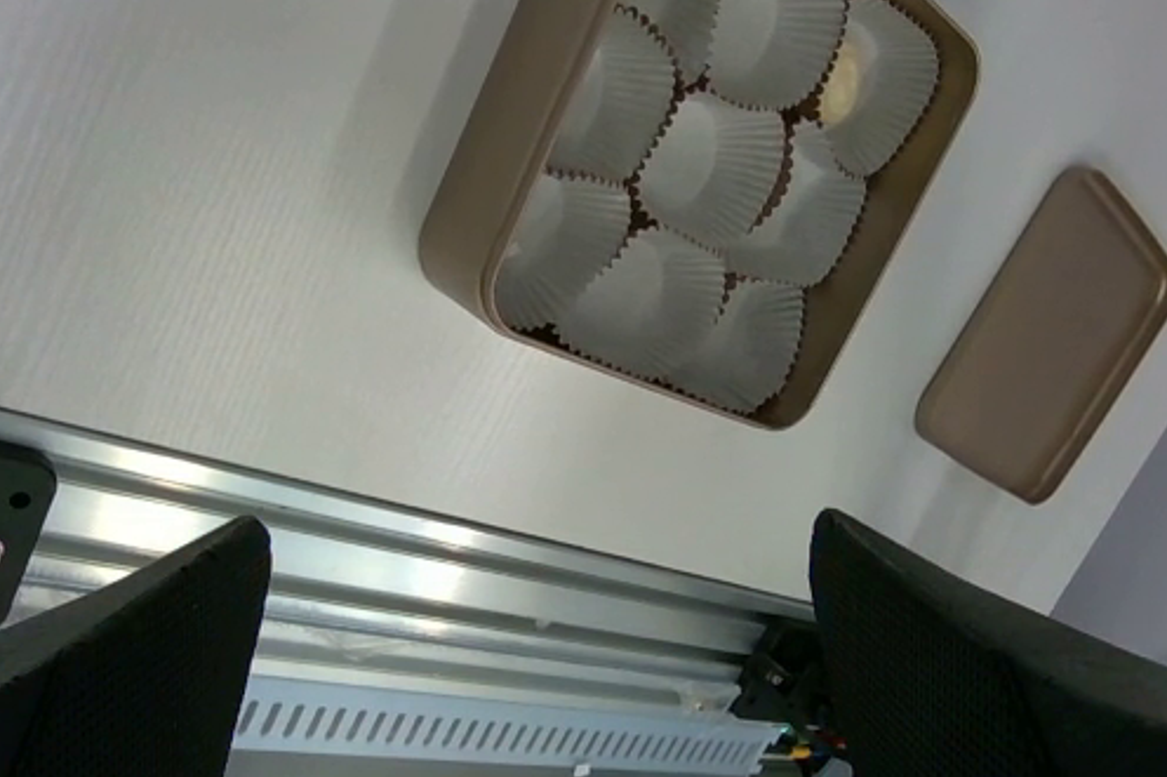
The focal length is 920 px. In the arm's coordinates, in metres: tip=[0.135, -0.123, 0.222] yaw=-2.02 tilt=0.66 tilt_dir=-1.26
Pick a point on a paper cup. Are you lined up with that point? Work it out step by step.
Paper cup: at (779, 17)
Spot straight below the gripper: (231, 242)
Error right in the image ≈ 0.226 m
Error up in the image ≈ 0.068 m
Image right, in the arm's axes = (cos(yaw), sin(yaw)) = (cos(-2.02), sin(-2.02)) = (-0.434, -0.901)
Image up, in the arm's axes = (-sin(yaw), cos(yaw)) = (0.901, -0.434)
Move = error right × image right + error up × image up = 0.226 × (-0.434, -0.901) + 0.068 × (0.901, -0.434) = (-0.037, -0.233) m
Target = tip + move = (0.135, -0.123) + (-0.037, -0.233) = (0.098, -0.356) m
Length of the move = √((-0.037)² + (-0.233)²) = 0.236 m
Lined up (within 0.02 m)? 0.236 ≥ 0.02, so no
